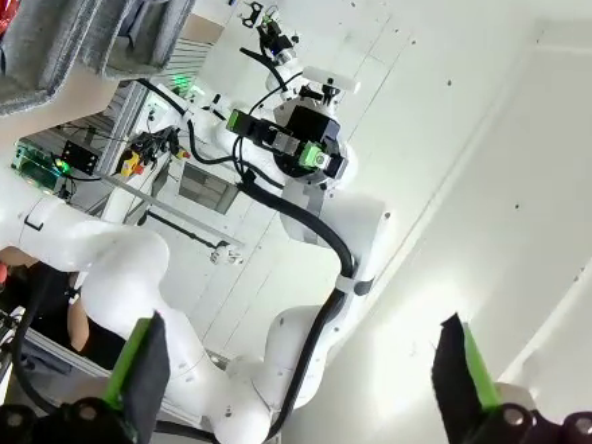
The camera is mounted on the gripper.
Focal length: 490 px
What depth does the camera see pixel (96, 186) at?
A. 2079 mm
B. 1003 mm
A.
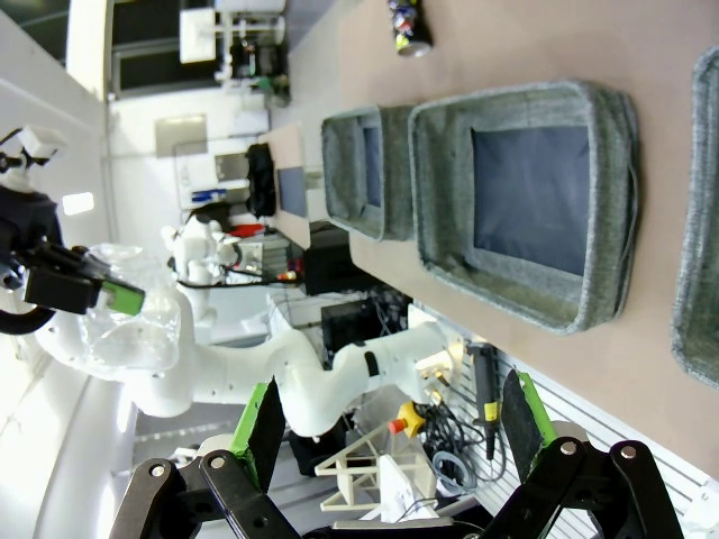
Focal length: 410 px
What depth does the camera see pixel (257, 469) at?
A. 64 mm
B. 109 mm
B.
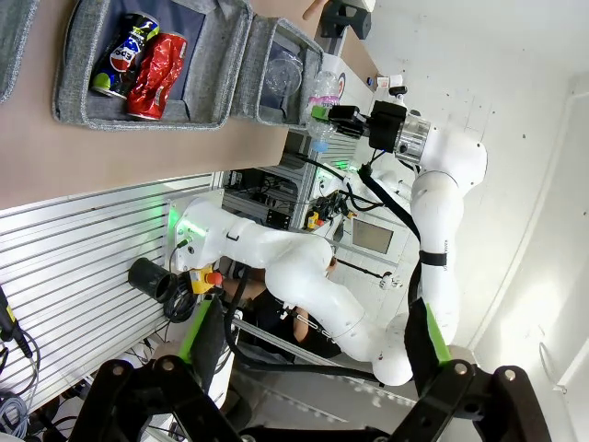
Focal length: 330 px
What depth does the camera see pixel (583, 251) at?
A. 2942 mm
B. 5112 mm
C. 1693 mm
C.
